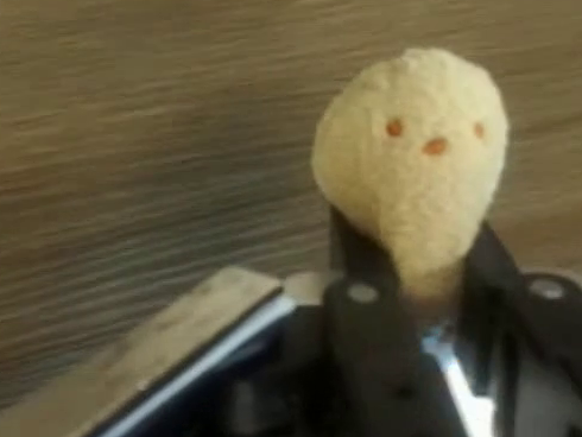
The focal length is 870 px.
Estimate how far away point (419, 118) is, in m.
0.14
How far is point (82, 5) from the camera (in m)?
0.20
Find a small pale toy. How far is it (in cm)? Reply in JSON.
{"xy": [413, 145], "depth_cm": 14.2}
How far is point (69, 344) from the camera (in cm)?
23.9
